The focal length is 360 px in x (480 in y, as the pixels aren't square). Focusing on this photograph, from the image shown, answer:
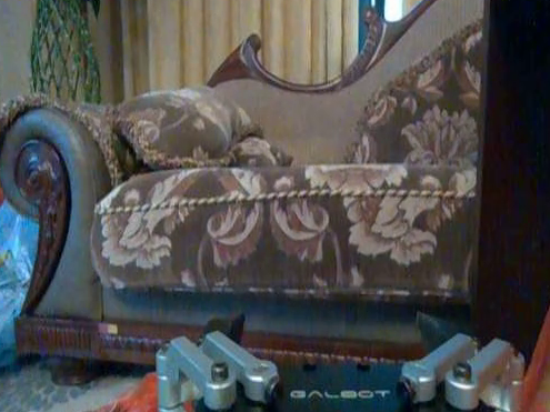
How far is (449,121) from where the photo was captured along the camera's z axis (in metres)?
1.278

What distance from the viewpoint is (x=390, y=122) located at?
1345mm

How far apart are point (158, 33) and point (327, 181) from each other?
2.137 metres

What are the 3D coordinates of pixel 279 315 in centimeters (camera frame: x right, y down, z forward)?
(1.5, 21.1, 92.5)

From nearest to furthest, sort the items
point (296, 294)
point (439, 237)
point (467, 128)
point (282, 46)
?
point (439, 237), point (296, 294), point (467, 128), point (282, 46)

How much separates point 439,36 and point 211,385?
5.707 feet

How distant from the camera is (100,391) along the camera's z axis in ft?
3.510

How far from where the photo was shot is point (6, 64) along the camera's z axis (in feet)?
7.659

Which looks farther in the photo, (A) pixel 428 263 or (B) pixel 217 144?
(B) pixel 217 144

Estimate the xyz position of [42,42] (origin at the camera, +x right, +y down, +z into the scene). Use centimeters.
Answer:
(-116.8, -62.1, 193.6)

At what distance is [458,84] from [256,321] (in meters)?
1.001

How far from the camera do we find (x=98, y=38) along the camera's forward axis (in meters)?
2.524

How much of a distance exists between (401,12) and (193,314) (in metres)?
1.859

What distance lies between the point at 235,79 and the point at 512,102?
1.552 m

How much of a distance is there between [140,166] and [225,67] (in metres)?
0.917

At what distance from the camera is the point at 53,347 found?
42.47 inches

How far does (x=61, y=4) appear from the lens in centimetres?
192.4

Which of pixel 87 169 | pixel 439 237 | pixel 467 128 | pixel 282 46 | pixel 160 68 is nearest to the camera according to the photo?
pixel 439 237

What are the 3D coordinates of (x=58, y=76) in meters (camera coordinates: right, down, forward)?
(-1.154, -0.524, 2.045)

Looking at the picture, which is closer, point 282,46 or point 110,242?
point 110,242

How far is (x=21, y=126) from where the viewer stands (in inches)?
40.26

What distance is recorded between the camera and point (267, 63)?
2389 millimetres

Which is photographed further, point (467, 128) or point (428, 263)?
point (467, 128)
